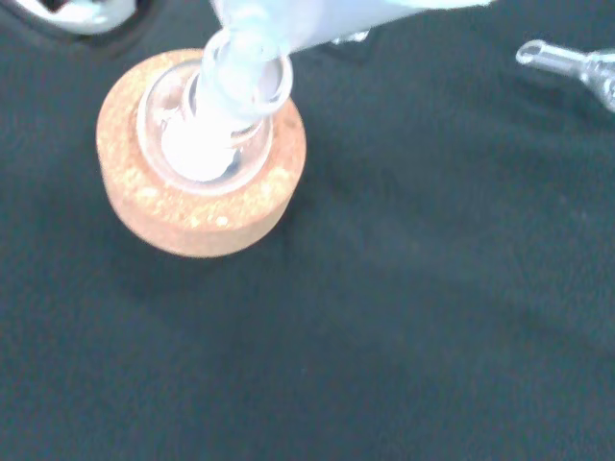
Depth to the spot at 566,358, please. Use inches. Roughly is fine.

approx. 10 in

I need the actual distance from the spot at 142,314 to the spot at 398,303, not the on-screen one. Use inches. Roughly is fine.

approx. 4 in

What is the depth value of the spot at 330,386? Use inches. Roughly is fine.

approx. 9 in

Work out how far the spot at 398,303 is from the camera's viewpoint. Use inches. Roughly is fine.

approx. 10 in

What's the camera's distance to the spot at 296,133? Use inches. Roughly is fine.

approx. 9 in

